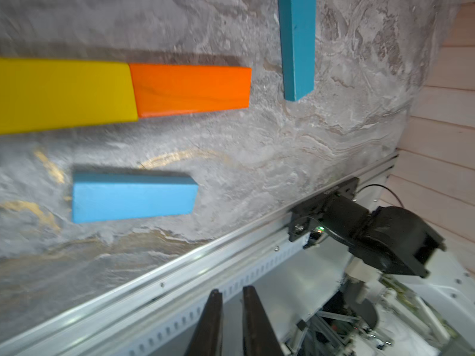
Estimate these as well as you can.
- Measure the sideways offset of the yellow body block seen at (15, 95) from the jaws.
(1) 4 inches left
(2) 4 inches right
- 1
- Which horizontal and vertical shift centers the end effector on the orange block seen at (173, 89)?
(1) 2 inches right, 3 inches up
(2) 2 inches left, 3 inches down
(3) 2 inches left, 3 inches up
(4) 2 inches right, 3 inches down
- 3
- In this picture, how far from the camera is the yellow body block seen at (15, 95)?
(1) 11 inches
(2) 6 inches
(3) 4 inches
- 3
